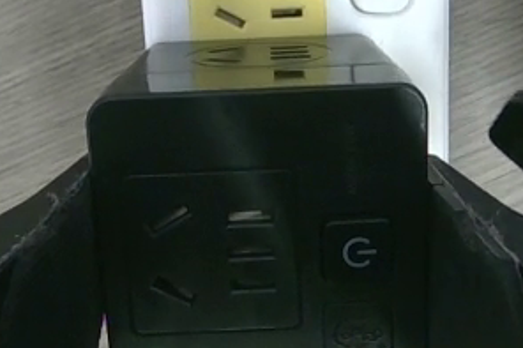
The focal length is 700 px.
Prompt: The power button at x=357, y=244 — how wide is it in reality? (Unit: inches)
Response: Approximately 0.5 inches

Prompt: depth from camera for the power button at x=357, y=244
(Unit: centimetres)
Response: Approximately 12.5 centimetres

